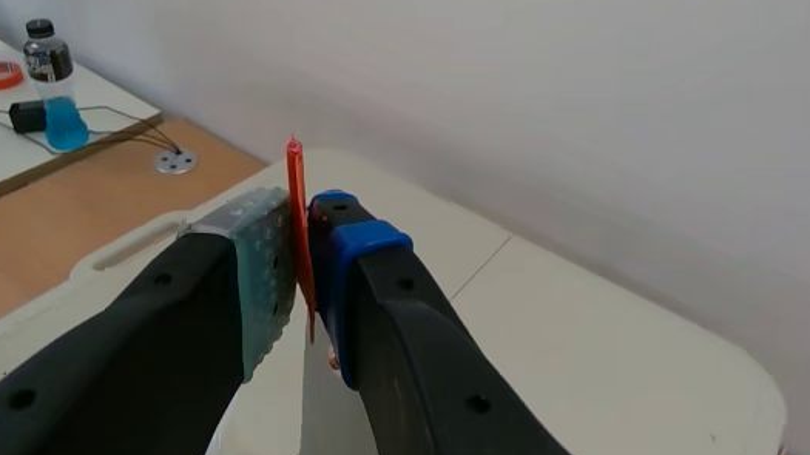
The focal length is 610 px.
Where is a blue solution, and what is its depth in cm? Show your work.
Position in the image: (65, 125)
Endpoints: (67, 97), (67, 150)
Size in pixels = 150 − 97 = 53 px
True size ≈ 9.2 cm
Depth = focal length × true size ÷ size in pixels = 610 × 9.2 ÷ 53 = 105.9 cm
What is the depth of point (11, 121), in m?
1.114
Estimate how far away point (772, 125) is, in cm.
56.5
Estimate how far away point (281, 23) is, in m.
0.898
